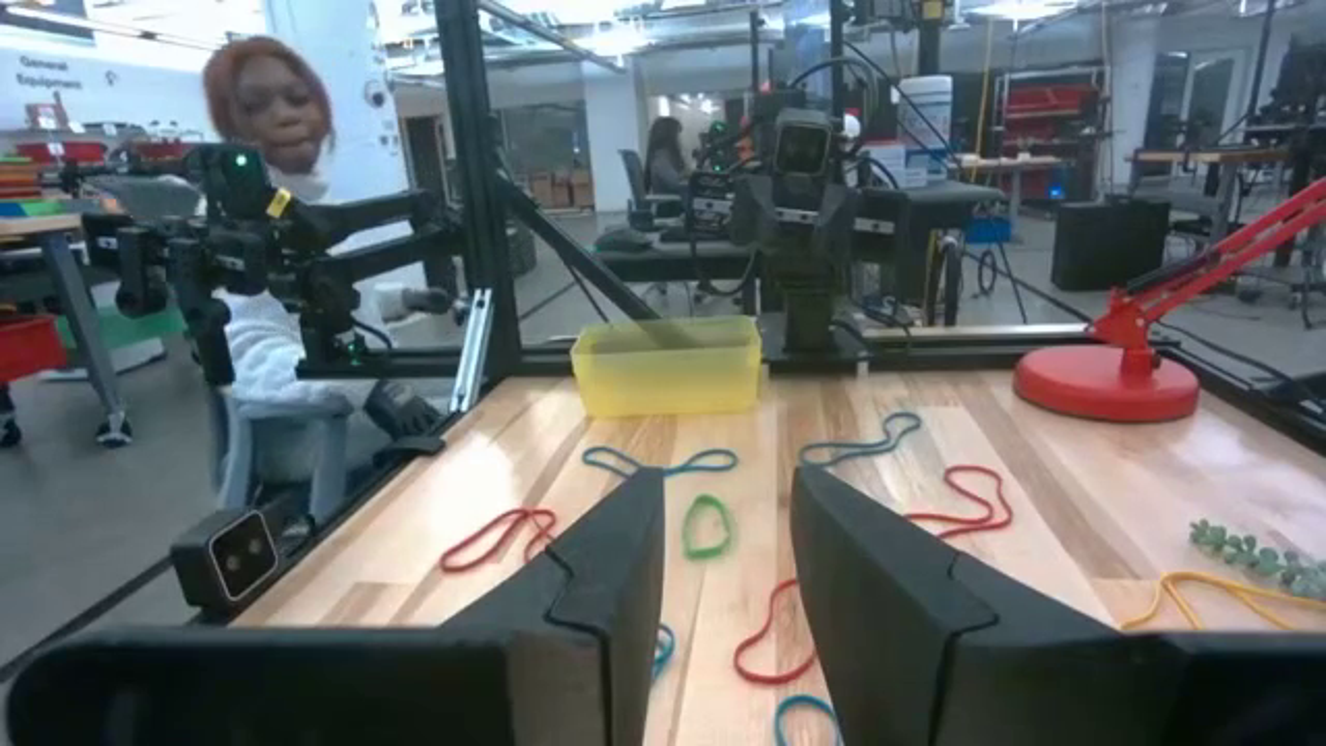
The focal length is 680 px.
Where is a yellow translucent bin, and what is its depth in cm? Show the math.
Pixel: (674, 365)
Edge pixels: (575, 371), (759, 362)
Apparent size = sqrt((759 - 575)^2 + (371 - 362)^2) = 184 px
True size: about 17.6 cm
Distance = focal length * true size / apparent size = 680 * 17.6 / 184 = 65.0 cm
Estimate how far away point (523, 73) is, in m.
3.835
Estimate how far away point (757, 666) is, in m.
0.336
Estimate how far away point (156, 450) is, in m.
2.809
